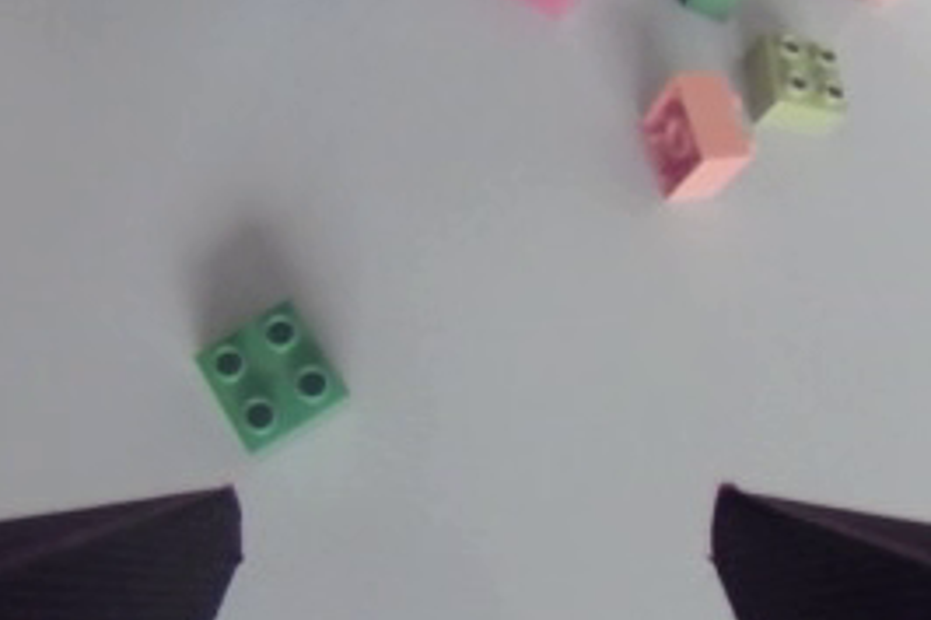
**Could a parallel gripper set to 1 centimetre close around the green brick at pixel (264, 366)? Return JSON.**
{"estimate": false}

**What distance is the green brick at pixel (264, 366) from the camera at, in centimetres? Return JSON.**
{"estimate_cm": 20.5}

